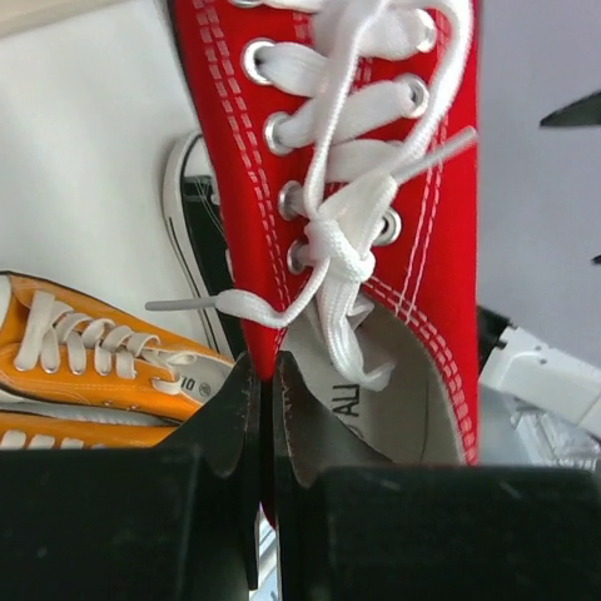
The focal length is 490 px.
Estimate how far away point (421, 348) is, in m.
0.127
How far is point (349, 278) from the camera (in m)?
0.114
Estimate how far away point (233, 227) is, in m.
0.115
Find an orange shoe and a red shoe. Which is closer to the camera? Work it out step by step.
Orange shoe: at (9, 337), depth ~ 30.1 cm
Red shoe: at (339, 215), depth ~ 11.0 cm
Comparison: 11.0 < 30.1
Closer to the camera: red shoe
